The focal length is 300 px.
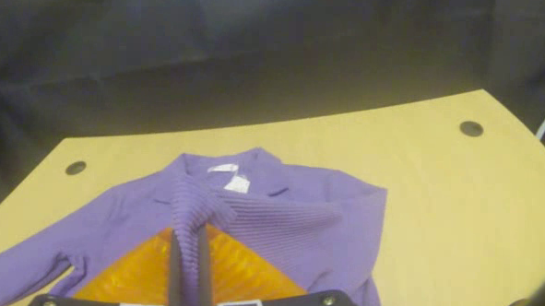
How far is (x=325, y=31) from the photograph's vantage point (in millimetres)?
510

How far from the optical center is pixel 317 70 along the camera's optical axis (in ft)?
1.852

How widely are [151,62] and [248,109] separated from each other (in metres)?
0.243

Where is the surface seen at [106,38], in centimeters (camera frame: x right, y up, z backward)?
(-36.3, 28.5, -53.3)

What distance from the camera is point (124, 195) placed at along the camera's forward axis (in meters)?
0.461

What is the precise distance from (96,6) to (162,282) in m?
0.661

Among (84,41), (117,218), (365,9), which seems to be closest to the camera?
(117,218)

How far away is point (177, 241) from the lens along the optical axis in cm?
13.1

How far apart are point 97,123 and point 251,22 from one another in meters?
0.503

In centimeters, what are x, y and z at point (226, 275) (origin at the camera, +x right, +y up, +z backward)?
(-1.4, -5.6, -10.8)

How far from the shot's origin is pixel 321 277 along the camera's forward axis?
0.945 feet

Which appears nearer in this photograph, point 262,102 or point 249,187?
point 249,187

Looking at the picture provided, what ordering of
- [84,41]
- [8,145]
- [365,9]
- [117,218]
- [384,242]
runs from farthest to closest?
1. [8,145]
2. [84,41]
3. [365,9]
4. [117,218]
5. [384,242]

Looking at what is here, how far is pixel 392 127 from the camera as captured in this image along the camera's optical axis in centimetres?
55.4

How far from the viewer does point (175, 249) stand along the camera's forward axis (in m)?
0.123

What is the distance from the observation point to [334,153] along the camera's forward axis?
20.58 inches

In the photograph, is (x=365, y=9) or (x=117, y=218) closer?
(x=117, y=218)

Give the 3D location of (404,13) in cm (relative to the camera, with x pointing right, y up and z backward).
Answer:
(28.0, 27.9, -48.1)

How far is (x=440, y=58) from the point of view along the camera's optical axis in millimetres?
544

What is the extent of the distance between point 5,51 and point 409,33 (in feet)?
3.457

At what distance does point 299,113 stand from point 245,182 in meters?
0.236

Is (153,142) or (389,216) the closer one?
(389,216)

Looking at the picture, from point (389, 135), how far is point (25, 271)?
2.072 ft
